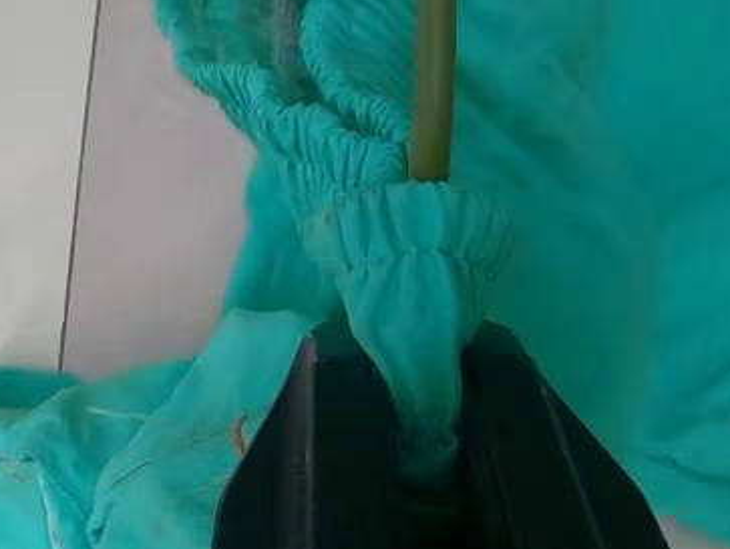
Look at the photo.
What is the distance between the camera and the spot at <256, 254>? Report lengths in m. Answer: 0.244 m
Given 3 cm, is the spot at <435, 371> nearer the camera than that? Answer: nope
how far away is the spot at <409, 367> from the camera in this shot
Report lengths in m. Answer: 0.072 m
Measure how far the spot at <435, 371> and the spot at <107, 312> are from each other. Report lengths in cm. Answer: 23.8 cm
